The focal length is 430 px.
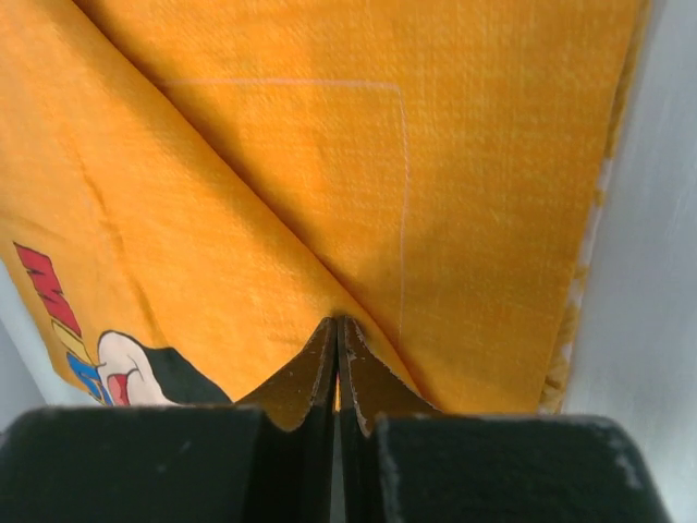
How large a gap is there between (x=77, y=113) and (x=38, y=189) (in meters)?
0.119

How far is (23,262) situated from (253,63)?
13.91 inches

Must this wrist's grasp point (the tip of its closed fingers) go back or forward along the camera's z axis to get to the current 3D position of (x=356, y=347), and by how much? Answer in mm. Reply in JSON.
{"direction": "back", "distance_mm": 37}

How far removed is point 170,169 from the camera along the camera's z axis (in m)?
0.163

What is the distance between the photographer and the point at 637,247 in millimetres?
93

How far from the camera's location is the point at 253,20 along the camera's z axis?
126mm

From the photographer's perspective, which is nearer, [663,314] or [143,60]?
[663,314]

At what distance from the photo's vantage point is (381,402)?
7.7cm

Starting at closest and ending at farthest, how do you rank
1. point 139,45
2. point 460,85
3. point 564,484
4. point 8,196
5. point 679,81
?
point 564,484
point 679,81
point 460,85
point 139,45
point 8,196

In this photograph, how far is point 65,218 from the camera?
264mm

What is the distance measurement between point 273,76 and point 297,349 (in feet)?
0.329

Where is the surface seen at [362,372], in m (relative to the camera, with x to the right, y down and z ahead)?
(0.003, 0.024, 0.095)

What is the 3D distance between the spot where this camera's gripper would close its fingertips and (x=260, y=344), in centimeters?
5.5

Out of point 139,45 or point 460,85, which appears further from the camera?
point 139,45

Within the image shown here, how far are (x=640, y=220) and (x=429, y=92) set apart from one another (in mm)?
56

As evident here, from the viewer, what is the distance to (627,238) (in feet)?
0.306

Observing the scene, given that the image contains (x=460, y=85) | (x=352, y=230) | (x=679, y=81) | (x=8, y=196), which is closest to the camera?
(x=679, y=81)

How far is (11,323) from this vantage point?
1.756 feet

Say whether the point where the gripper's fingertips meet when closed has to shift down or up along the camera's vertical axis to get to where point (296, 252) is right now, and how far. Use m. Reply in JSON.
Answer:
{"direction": "up", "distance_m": 0.025}

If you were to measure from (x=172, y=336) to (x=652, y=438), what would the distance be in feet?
0.745

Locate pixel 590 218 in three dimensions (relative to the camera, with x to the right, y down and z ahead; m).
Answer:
(0.055, -0.011, 0.095)

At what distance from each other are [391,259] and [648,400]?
7.6 cm

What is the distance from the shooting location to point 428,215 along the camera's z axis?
11.9 cm

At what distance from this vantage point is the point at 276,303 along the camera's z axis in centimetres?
16.5

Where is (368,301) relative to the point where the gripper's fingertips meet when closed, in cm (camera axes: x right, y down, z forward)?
(1.1, -0.8, -0.3)

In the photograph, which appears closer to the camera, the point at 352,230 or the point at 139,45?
the point at 352,230

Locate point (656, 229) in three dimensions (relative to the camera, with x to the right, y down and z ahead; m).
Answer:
(0.066, -0.008, 0.090)
